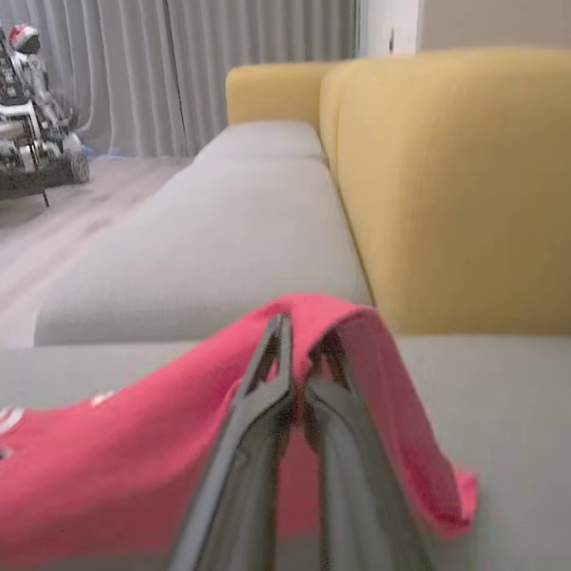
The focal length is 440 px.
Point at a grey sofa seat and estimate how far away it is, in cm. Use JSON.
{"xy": [235, 239], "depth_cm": 84.7}
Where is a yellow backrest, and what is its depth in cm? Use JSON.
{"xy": [487, 148], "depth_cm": 52.3}
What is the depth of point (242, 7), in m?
3.318
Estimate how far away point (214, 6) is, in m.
3.316
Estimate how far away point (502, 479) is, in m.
0.332
